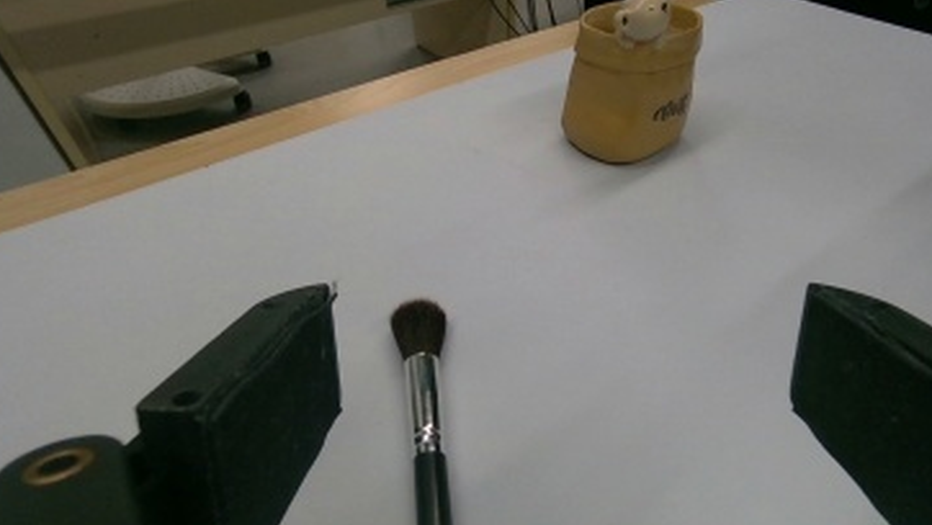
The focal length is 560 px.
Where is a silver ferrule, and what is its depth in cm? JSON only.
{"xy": [420, 364], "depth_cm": 23.1}
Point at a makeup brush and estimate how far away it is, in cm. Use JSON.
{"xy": [418, 322], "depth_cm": 24.6}
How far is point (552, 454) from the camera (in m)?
0.211
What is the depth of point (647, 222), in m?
0.315
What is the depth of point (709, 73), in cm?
46.1
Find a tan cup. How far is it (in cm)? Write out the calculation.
Position in the image: (629, 83)
Edges: (573, 68), (690, 91)
Apparent size = sqrt((690 - 573)^2 + (91 - 68)^2) = 119 px
Physical size ≈ 7.2 cm
Distance from the camera = focal length * physical size / apparent size = 560 * 7.2 / 119 = 33.9 cm
